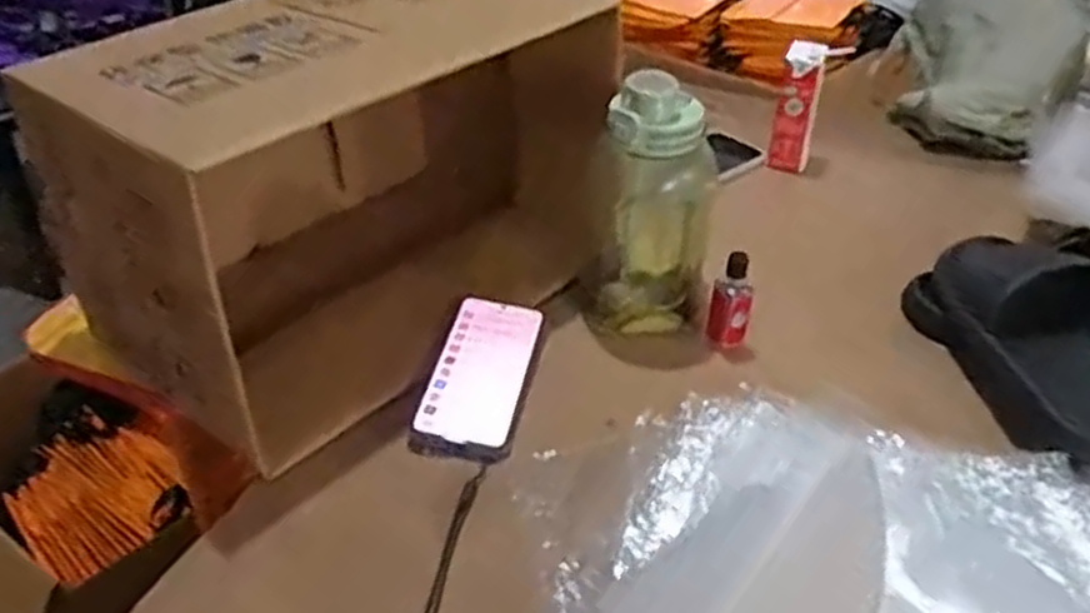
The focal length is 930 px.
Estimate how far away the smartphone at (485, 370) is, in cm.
76.0
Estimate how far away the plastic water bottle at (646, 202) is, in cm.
77.0
